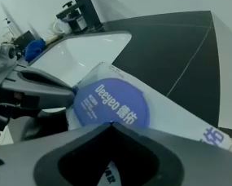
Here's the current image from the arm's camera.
From the look of it, the lid at (111, 105) is 133 millimetres from the camera.
From the look of it, the spot at (53, 38) is 548 millimetres from the camera.
From the look of it, the spot at (41, 17) is 647 millimetres from the camera.
From the look of it, the spot at (203, 91) is 138 millimetres from the camera.
From the look of it, the spot at (47, 62) is 507 millimetres from the camera.
From the look of it, the spot at (139, 99) is 127 millimetres from the camera.
